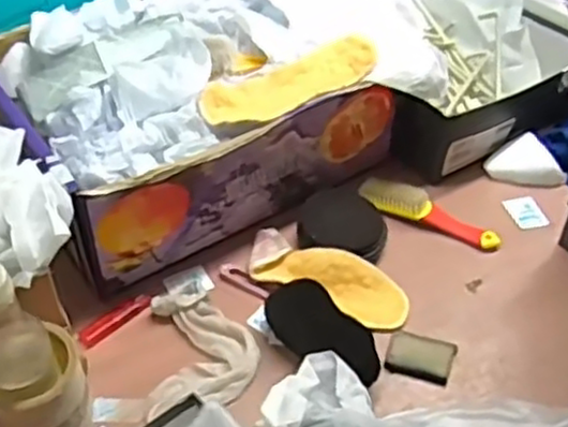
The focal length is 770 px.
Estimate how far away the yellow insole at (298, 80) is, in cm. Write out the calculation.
Edge pixels: (200, 114), (376, 53)
True size: about 19.0 cm
Size in pixels = sqrt((376 - 200)^2 + (114 - 53)^2) = 186 px
Depth = focal length * true size / size in pixels = 770 * 19.0 / 186 = 78.7 cm
